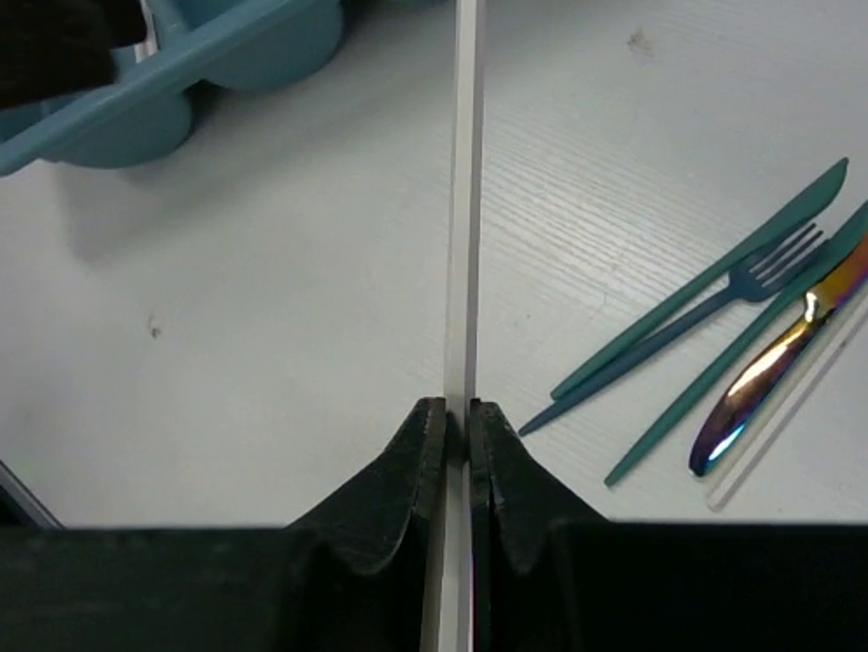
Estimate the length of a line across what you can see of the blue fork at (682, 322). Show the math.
True size: about 14.8 cm
Endpoints: (559, 397), (818, 241)
Apparent size = sqrt((818 - 559)^2 + (397 - 241)^2) = 302 px
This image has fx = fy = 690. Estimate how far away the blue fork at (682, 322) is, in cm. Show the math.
Depth = focal length * true size / apparent size = 690 * 14.8 / 302 = 33.8 cm
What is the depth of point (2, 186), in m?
0.55
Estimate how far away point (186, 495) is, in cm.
41.7
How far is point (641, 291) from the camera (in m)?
0.36
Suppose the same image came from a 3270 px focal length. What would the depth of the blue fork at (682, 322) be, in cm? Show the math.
Depth = focal length * true size / apparent size = 3270 * 14.8 / 302 = 160.3 cm
